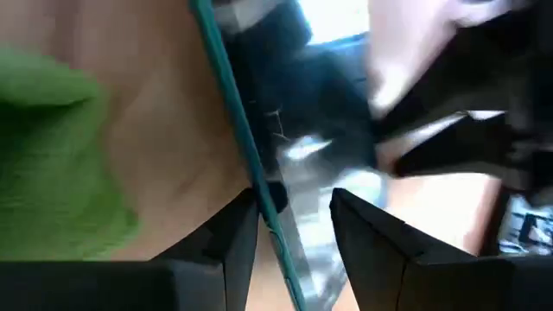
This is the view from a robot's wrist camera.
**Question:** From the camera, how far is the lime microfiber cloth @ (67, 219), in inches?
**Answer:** 3.6 in.

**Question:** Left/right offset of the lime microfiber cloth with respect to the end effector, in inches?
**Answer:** 3.1 in left.

